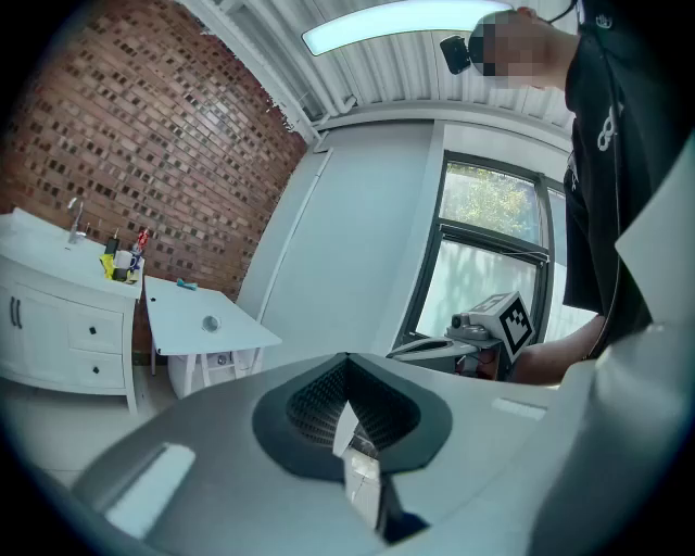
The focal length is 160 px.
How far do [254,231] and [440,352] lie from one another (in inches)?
64.24

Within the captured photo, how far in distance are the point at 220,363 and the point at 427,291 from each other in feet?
4.161

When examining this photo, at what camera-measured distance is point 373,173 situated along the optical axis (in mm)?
1152

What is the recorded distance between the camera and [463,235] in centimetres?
103.5

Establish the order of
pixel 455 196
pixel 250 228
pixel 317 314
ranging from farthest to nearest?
1. pixel 250 228
2. pixel 455 196
3. pixel 317 314

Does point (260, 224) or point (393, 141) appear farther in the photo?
point (260, 224)

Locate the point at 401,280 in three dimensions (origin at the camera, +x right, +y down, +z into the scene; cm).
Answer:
(28.6, 3.4, 84.3)

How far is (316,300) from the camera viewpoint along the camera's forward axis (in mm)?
1062

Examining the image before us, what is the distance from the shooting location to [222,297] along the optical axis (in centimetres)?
107.2

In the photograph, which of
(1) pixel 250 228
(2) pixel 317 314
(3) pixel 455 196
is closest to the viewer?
(2) pixel 317 314

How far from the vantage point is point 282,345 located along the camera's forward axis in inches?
42.37

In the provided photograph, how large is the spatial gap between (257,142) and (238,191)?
477 mm

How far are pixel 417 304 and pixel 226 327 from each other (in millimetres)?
1112

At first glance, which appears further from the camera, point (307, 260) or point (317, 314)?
point (307, 260)

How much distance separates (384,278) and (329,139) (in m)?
1.646

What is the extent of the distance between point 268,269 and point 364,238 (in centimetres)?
83.5

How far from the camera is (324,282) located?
1.073 meters

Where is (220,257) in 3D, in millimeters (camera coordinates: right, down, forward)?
(-1047, -136, 1166)

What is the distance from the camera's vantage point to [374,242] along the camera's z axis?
3.321 ft

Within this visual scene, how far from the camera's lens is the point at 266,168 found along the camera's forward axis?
49.97 inches

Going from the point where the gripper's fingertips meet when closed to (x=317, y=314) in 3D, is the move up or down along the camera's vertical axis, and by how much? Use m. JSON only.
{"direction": "down", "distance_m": 0.207}

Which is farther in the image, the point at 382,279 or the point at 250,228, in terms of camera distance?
the point at 250,228

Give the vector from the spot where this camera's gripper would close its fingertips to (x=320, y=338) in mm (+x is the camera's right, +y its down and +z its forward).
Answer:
(-173, 351, 878)

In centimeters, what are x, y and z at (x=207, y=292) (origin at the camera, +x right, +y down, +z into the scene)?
(-103.0, 13.7, 100.0)

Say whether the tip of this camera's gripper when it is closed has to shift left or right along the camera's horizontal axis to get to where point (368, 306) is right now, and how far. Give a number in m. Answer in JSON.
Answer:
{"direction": "right", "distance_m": 0.116}

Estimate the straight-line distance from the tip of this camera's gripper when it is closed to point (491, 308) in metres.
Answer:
0.178

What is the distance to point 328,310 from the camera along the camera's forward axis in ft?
3.332
